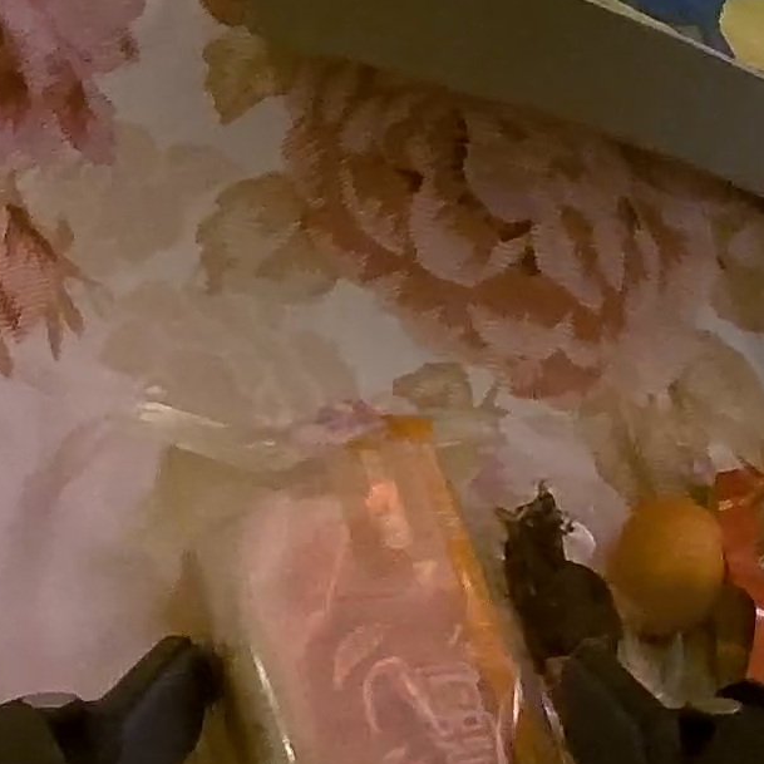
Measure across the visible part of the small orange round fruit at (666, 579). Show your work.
True size ≈ 3.7 cm
Edges: (658, 495), (672, 637)
Size in pixels = √((672 − 658)² + (637 − 495)²) = 143 px
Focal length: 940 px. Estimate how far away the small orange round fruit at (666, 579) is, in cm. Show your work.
Depth = focal length × true size / size in pixels = 940 × 3.7 / 143 = 24.3 cm
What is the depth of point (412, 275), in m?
0.271
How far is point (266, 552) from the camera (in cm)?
15.1
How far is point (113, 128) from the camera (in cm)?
24.3
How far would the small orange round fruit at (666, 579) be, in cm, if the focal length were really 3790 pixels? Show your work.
Depth = focal length × true size / size in pixels = 3790 × 3.7 / 143 = 98.1 cm
